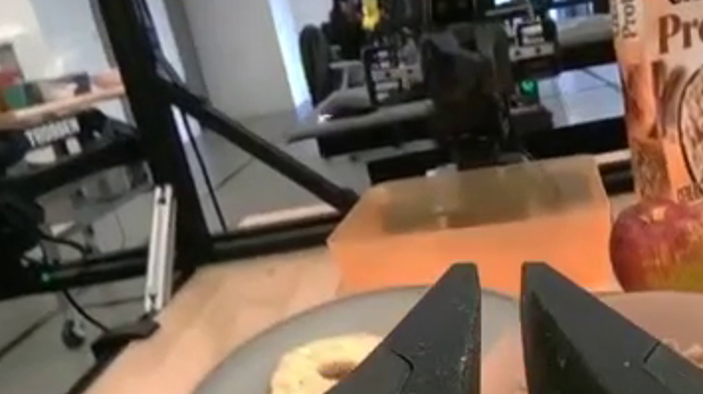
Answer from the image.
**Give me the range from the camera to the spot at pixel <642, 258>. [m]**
0.415 m

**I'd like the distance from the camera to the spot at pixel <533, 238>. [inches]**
21.2 in

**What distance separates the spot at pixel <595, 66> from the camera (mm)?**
1155 mm

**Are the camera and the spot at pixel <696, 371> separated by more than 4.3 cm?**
yes

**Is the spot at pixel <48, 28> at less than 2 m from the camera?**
no

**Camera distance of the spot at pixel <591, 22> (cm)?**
124.8 cm

